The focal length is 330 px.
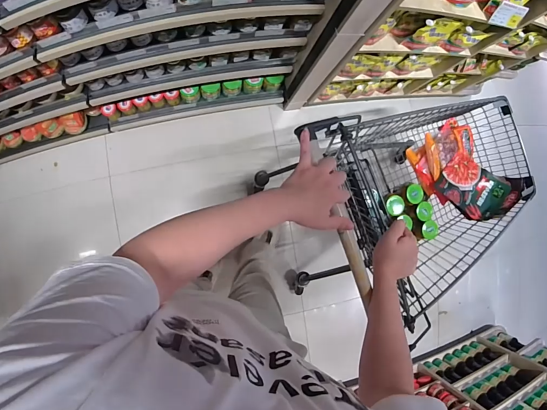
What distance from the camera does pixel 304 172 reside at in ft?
1.812

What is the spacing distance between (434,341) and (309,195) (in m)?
1.532

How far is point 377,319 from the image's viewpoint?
537 millimetres

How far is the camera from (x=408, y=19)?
2.784ft

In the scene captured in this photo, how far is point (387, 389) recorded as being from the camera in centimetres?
43.0

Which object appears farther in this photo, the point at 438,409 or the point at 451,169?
the point at 451,169

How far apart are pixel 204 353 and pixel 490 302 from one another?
6.543ft

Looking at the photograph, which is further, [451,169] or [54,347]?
[451,169]

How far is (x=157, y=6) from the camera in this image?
2.166ft

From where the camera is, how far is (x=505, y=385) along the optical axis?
1.081 meters

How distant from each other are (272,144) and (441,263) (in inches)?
37.17

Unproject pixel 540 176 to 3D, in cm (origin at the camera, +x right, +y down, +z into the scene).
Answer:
(157.3, -18.0, 147.6)

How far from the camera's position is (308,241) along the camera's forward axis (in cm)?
145.5

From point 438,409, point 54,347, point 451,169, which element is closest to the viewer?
point 54,347

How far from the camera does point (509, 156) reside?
0.940 meters

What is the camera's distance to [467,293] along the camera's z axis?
1.655m

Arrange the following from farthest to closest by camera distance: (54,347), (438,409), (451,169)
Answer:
1. (451,169)
2. (438,409)
3. (54,347)

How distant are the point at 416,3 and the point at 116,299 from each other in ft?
2.881

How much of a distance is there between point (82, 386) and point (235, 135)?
1403mm

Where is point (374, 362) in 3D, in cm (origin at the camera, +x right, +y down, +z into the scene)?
(16.6, 24.8, 47.3)

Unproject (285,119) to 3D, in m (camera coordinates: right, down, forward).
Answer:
(0.058, -0.405, 1.545)

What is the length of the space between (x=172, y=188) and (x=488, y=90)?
1.739m
